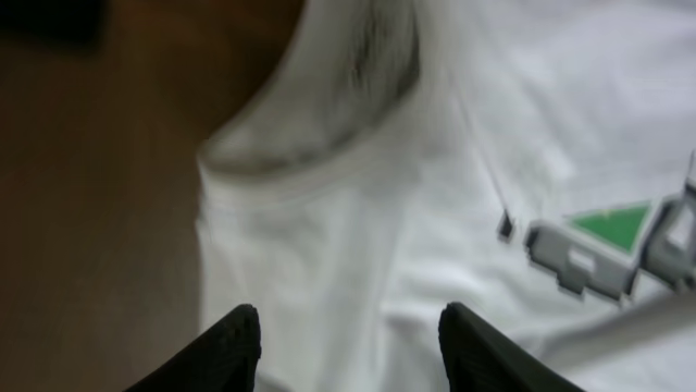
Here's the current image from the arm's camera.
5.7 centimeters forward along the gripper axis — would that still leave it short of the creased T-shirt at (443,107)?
yes
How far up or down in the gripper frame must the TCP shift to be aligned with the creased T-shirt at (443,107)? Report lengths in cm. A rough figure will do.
3 centimeters up
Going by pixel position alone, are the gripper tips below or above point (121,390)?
above
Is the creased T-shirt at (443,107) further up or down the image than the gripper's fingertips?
up
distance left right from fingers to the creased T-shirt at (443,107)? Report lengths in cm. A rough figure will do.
5 centimeters to the right
